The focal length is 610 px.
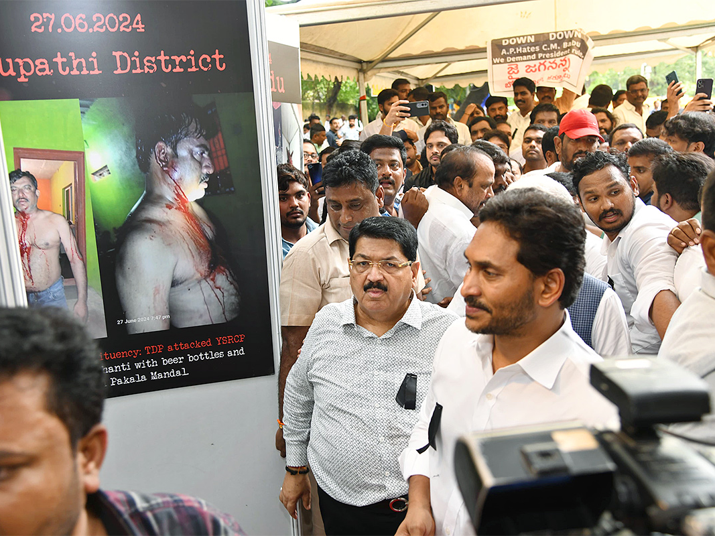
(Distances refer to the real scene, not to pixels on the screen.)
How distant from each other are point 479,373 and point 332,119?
22.2 feet

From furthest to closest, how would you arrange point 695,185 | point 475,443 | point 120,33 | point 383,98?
point 383,98 → point 695,185 → point 120,33 → point 475,443

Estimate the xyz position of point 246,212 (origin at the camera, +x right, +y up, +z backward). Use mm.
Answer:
(-428, 216, -2335)

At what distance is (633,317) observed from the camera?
88.9 inches

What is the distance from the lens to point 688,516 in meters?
0.63

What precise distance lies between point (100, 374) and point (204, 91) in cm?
148

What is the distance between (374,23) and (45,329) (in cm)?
743

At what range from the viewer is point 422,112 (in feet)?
16.8

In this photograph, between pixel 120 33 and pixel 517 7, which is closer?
pixel 120 33

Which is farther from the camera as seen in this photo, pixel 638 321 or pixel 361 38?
pixel 361 38

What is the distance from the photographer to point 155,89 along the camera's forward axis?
2.17 meters

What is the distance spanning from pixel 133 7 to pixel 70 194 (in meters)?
0.69

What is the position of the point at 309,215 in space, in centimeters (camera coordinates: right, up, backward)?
(-35, 39, -449)

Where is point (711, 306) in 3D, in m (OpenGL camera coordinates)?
(0.69, -0.08, -1.20)

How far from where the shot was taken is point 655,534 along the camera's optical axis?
2.29 feet

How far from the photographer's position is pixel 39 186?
6.83 feet

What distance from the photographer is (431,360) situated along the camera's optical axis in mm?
2067

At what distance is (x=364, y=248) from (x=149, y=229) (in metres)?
0.80

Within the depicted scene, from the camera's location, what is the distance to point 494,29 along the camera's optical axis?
8.19 meters

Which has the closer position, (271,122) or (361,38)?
(271,122)

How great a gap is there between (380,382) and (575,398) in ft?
2.79

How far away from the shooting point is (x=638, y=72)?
9428 millimetres

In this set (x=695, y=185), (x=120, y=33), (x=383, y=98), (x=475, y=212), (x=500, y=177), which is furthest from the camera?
(x=383, y=98)
